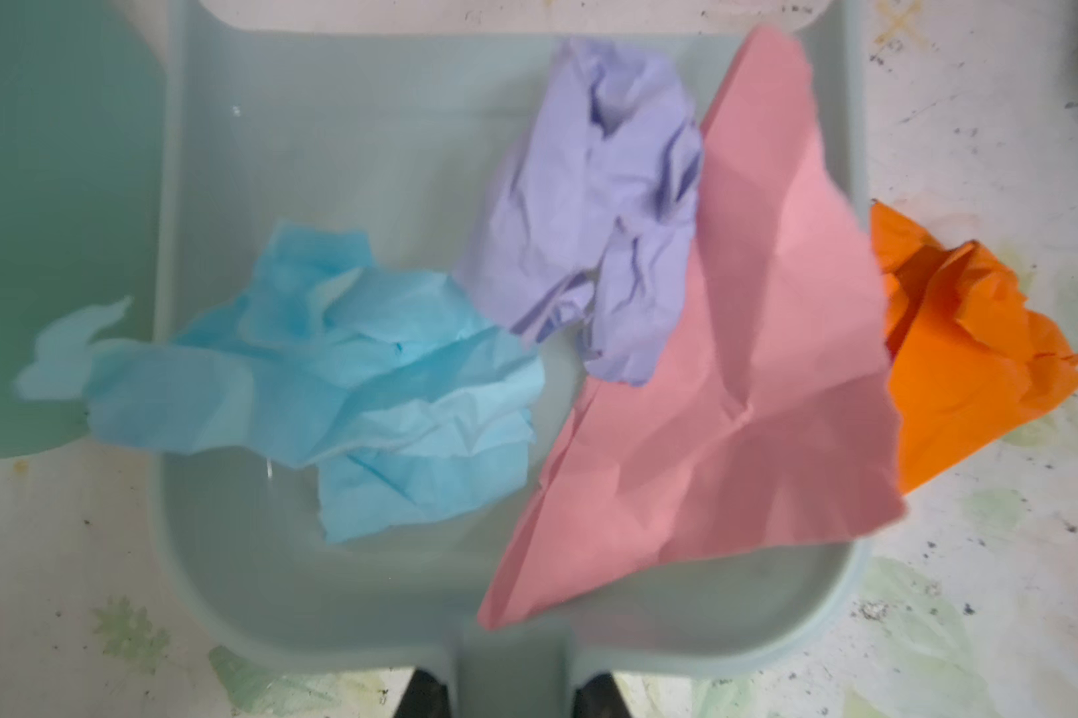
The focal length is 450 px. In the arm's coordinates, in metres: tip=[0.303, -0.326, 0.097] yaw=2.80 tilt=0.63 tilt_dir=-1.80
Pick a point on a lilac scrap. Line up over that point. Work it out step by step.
Lilac scrap: at (578, 250)
Spot straight below the gripper: (525, 559)
Gap right in the image ≈ 0.014 m
Gap up in the image ≈ 0.065 m
Image right, in the arm's axes = (cos(yaw), sin(yaw)) = (cos(2.80), sin(2.80)) = (-0.942, 0.335)
Image up, in the arm's axes = (-sin(yaw), cos(yaw)) = (-0.335, -0.942)
Move = gap right * image right + gap up * image up = 0.014 * (-0.942, 0.335) + 0.065 * (-0.335, -0.942) = (-0.035, -0.057) m
Goal = tip + move = (0.303, -0.326) + (-0.035, -0.057) = (0.268, -0.383) m
Length of the move = sqrt((-0.035)^2 + (-0.057)^2) = 0.067 m
Already lined up (within 0.02 m)? 0.067 >= 0.02, so no
